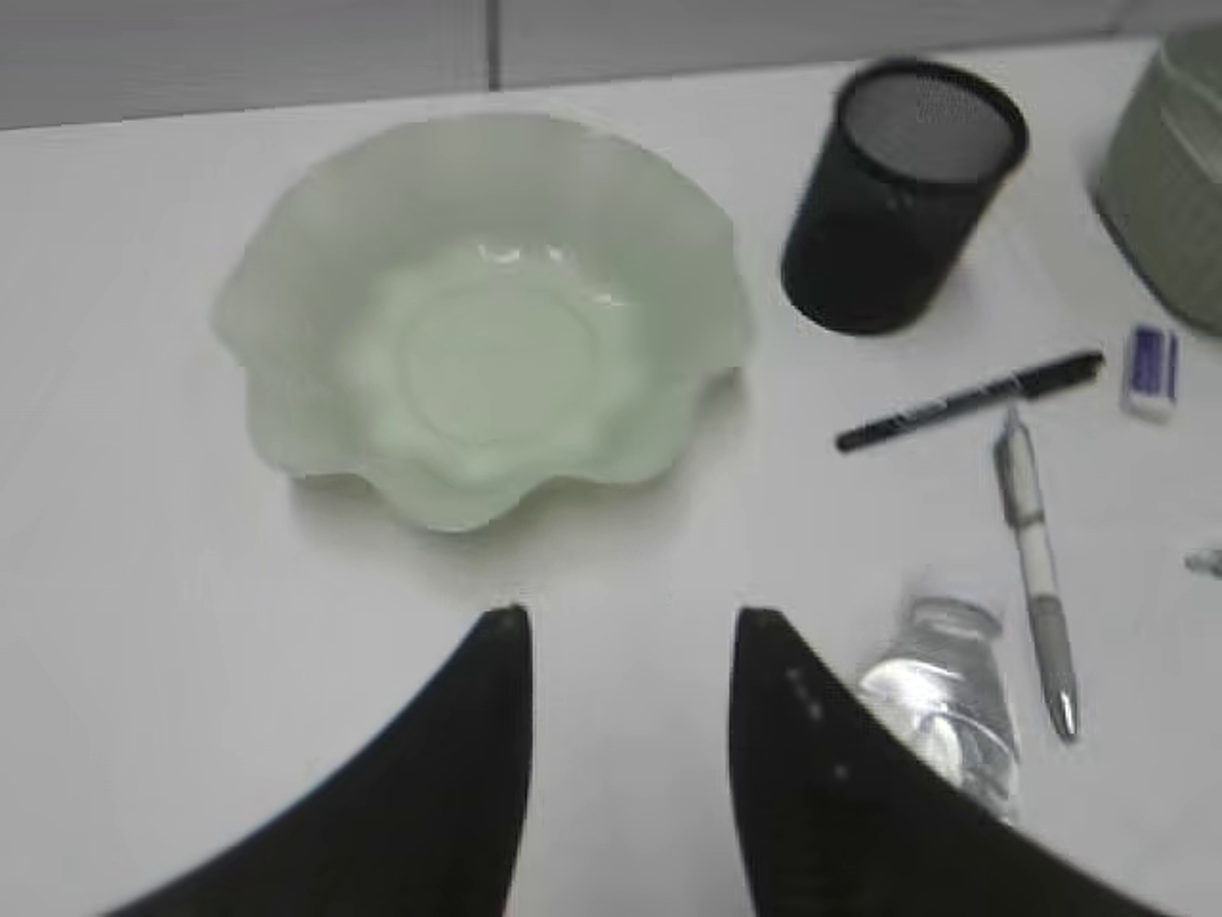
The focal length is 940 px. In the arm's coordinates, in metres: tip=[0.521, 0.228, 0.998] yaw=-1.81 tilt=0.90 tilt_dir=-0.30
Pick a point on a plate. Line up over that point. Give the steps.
Plate: pixel (480, 316)
Going straight down, the gripper lands at: (569, 870)
Error right in the picture ≈ -0.050 m
Error up in the picture ≈ 0.236 m
Picture right, in the arm's axes = (cos(yaw), sin(yaw)) = (cos(-1.81), sin(-1.81)) = (-0.237, -0.972)
Picture up, in the arm's axes = (-sin(yaw), cos(yaw)) = (0.972, -0.237)
Move = error right × picture right + error up × picture up = -0.050 × (-0.237, -0.972) + 0.236 × (0.972, -0.237) = (0.241, -0.007) m
Goal = tip + move = (0.521, 0.228) + (0.241, -0.007) = (0.762, 0.221) m
Distance to move = √(0.241² + (-0.007)²) = 0.241 m
Lined up before the move (within 0.02 m)? 0.241 ≥ 0.02, so no
